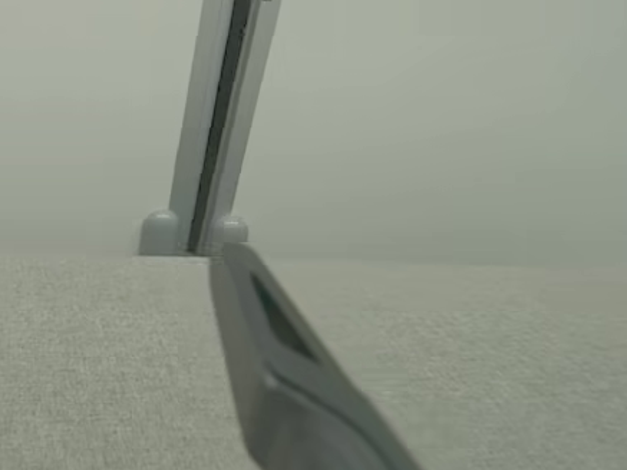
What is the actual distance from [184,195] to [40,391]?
19.16 inches

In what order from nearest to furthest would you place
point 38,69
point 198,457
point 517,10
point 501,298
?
1. point 198,457
2. point 501,298
3. point 38,69
4. point 517,10

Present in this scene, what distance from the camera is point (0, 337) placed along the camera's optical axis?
0.309 m

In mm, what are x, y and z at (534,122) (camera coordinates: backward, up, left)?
(-845, 122, -226)

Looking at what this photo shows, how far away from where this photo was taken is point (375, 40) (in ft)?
2.407

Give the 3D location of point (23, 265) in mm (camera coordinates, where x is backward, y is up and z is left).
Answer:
(-380, -18, 163)

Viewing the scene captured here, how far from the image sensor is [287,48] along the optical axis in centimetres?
70.5

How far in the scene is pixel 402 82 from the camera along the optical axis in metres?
0.767

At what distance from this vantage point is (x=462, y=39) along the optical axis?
76.6cm

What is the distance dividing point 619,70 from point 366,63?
278mm

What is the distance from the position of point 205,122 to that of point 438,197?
11.07 inches

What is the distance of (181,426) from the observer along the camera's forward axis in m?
0.288

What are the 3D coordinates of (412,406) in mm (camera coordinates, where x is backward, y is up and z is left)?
(-341, -76, -42)

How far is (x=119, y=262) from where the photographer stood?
40.9 centimetres

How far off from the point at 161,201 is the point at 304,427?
69.0 cm

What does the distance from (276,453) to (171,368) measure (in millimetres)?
248

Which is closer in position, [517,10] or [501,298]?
[501,298]

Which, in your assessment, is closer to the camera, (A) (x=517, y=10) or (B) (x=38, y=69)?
(B) (x=38, y=69)

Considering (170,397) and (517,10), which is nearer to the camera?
(170,397)

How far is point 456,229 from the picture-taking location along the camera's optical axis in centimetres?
88.6

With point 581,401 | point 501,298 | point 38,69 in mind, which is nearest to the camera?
point 581,401

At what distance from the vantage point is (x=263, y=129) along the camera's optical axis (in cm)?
74.1

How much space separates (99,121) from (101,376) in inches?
16.95
